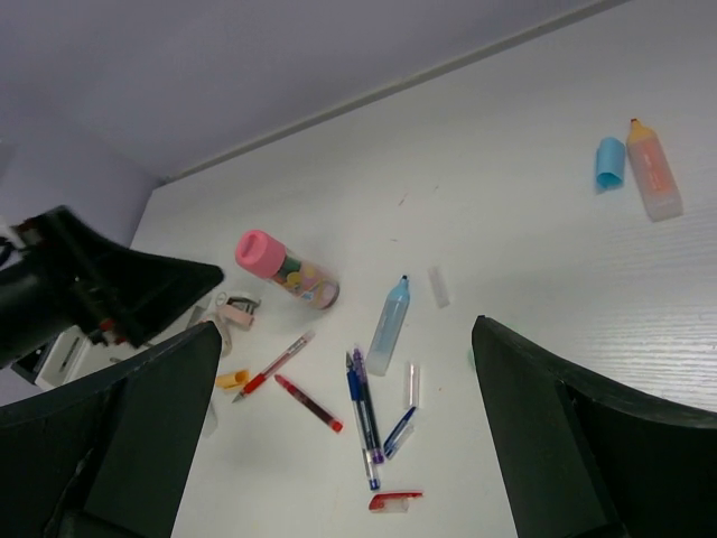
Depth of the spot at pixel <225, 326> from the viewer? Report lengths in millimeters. 604 mm
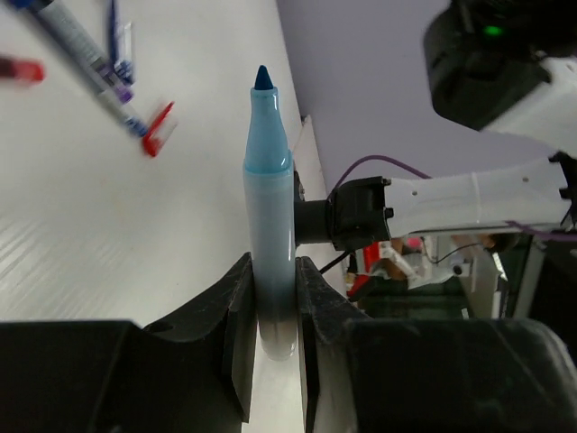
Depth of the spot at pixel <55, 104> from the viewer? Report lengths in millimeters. 167 mm
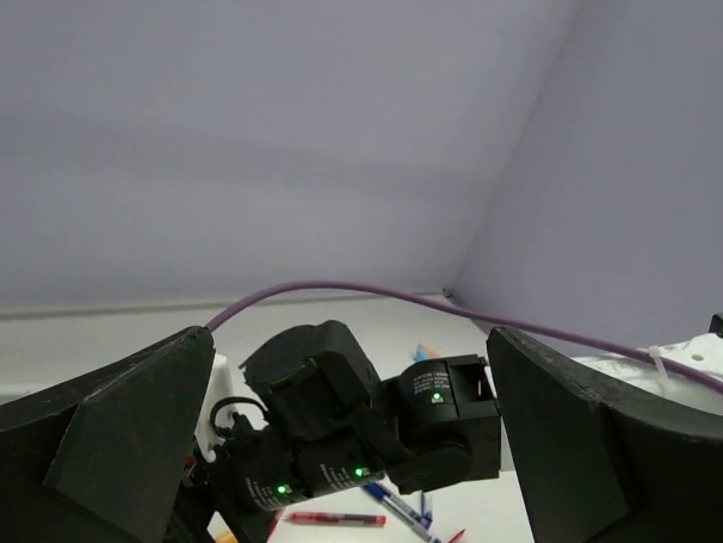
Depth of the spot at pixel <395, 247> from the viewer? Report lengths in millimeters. 1030 mm
